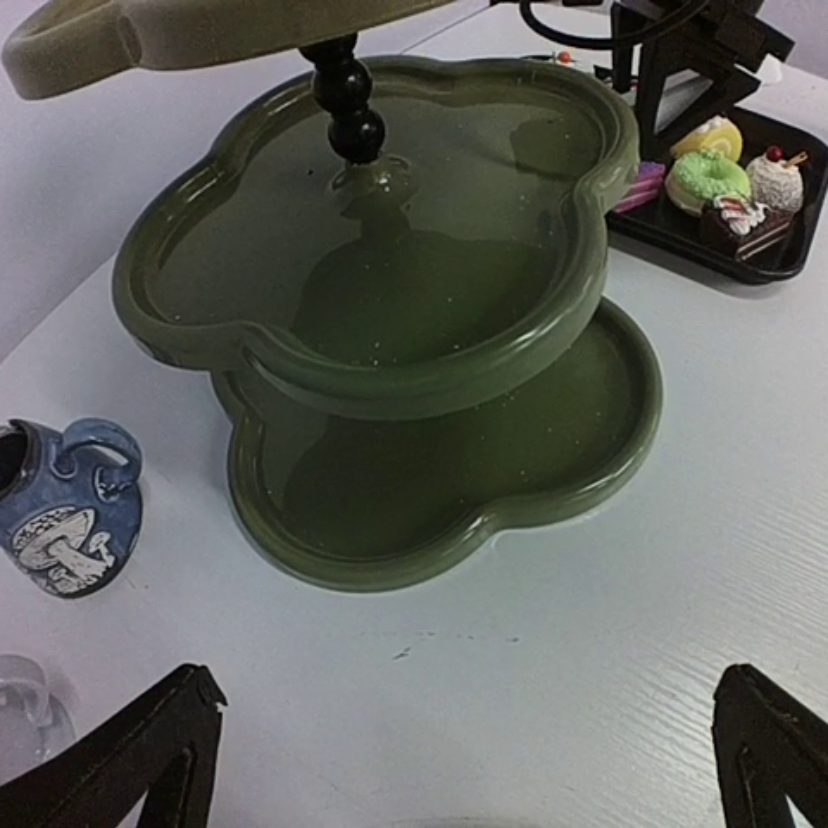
Question: The blue pot seen at (56, 499) is the goal: which vertical direction on screen gets the black tray seen at (656, 223) there?
Answer: down

Question: The blue pot seen at (56, 499) stays put; if you carried the black tray seen at (656, 223) there, would you move it right or left across the image?
Answer: left

Question: Depth check: is the black tray seen at (656, 223) closer to or farther from the camera than the blue pot seen at (56, 499) is? Answer closer or farther.
Answer: farther

